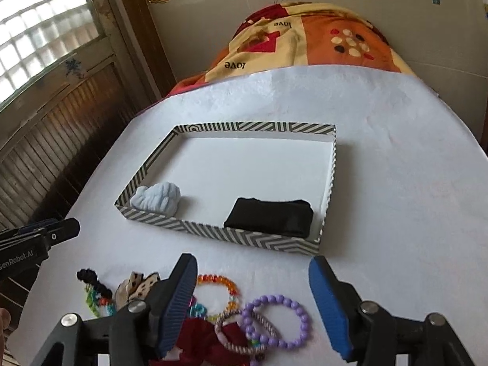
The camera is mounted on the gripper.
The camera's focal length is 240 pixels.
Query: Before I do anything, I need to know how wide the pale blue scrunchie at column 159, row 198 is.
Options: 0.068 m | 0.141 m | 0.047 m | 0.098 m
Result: 0.047 m
